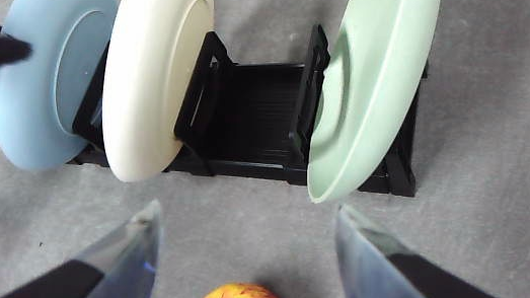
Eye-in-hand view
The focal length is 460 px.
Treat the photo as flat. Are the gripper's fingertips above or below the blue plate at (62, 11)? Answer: The gripper's fingertips appear below the blue plate at (62, 11) in the photo.
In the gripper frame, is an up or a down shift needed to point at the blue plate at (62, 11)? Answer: Go up.
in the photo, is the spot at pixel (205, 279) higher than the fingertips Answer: No.
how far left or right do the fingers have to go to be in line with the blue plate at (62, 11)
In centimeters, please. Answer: 14.9 centimeters left, roughly.
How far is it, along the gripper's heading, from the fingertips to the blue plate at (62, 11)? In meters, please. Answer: 0.262 meters in the pointing direction.
